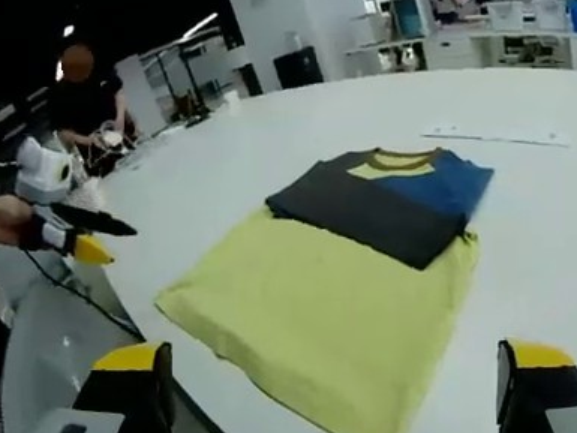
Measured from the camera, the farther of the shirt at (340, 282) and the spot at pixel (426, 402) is the shirt at (340, 282).
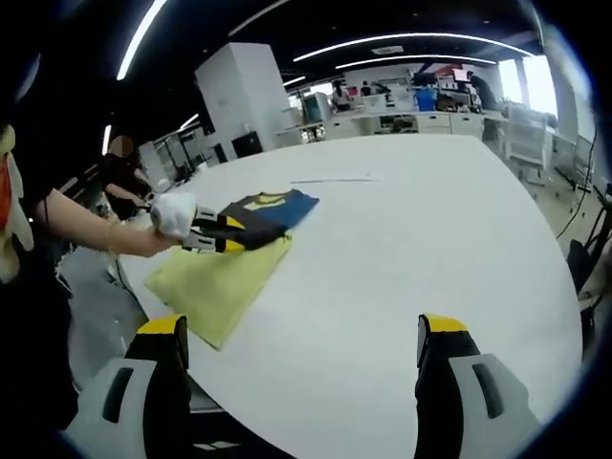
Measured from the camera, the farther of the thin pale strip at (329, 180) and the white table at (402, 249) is the thin pale strip.
